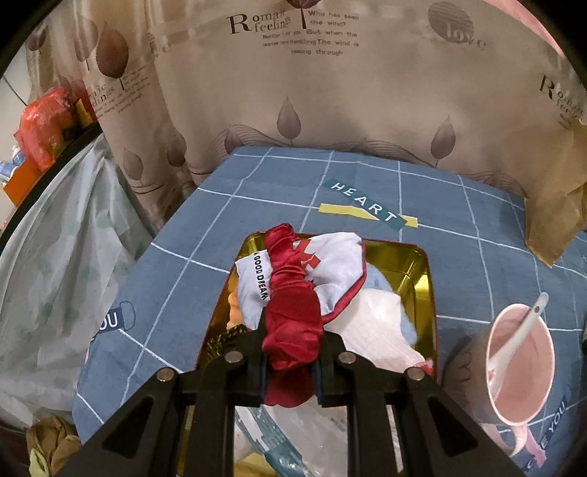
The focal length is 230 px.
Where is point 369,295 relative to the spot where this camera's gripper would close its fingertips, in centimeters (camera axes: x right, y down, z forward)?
(5.7, -0.4, 2.1)

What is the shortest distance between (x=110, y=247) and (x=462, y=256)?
0.774 meters

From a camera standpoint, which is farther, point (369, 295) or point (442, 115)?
point (442, 115)

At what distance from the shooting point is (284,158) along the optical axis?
1.298 ft

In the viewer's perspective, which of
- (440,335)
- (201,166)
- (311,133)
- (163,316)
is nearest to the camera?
(440,335)

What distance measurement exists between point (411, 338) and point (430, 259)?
0.394ft

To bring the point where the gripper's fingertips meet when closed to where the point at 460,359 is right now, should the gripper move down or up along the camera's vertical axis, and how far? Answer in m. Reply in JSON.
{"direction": "down", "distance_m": 0.063}

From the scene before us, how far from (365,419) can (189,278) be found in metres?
0.255

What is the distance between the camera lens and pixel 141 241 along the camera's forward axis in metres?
0.618

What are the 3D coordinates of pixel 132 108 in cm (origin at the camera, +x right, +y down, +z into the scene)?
(-35.4, -32.6, 33.7)

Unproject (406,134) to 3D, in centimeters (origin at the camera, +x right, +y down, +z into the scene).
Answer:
(20.8, -21.1, 32.0)

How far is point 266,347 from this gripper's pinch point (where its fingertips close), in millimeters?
52

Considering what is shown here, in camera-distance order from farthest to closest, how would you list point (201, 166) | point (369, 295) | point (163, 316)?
point (201, 166) → point (163, 316) → point (369, 295)

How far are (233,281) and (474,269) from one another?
0.279 metres

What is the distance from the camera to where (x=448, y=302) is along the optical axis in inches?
7.68

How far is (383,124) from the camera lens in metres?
0.323

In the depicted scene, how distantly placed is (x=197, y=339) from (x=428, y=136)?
0.465 m

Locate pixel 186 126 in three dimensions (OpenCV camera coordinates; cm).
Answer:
(-21.6, -26.5, 38.3)

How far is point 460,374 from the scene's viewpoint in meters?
0.124

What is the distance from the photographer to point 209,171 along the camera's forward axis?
49.4 centimetres

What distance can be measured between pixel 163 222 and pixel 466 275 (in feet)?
2.303

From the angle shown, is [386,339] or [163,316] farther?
[163,316]

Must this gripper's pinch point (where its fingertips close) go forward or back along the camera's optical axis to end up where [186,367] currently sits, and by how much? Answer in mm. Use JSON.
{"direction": "forward", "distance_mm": 61}

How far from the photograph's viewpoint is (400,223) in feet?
0.882

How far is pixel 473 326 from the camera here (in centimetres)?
17.1

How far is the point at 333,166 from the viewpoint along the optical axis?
0.362 meters

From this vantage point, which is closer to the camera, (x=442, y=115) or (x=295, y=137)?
(x=442, y=115)
